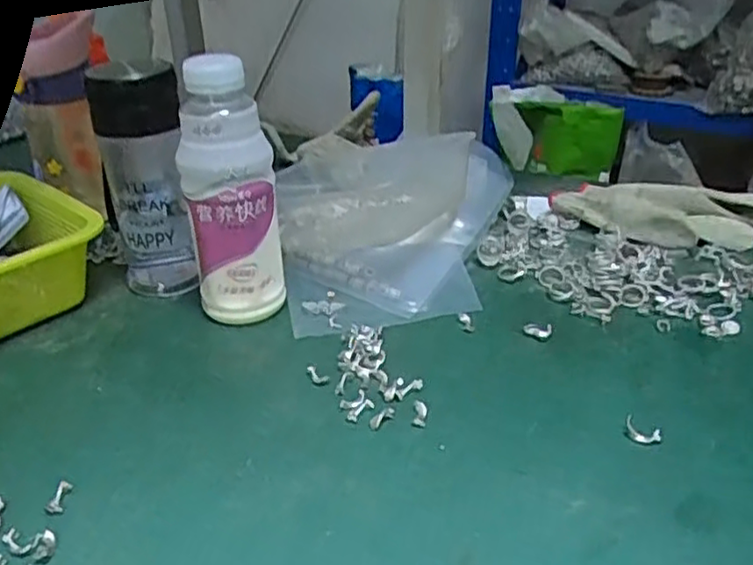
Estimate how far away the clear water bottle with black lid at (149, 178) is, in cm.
54.5
